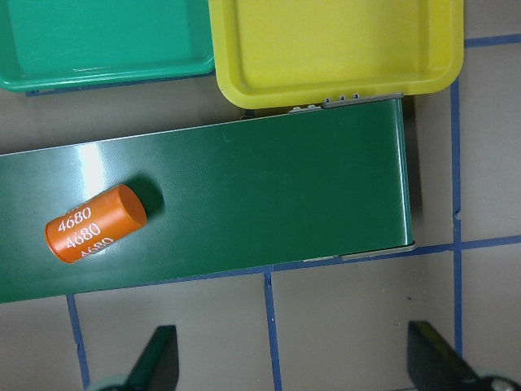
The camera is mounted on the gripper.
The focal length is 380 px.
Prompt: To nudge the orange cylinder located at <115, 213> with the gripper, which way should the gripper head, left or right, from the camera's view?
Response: Left.

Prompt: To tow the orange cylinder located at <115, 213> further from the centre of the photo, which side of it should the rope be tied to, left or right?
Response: Left.

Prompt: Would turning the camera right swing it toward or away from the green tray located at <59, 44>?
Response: Away from.

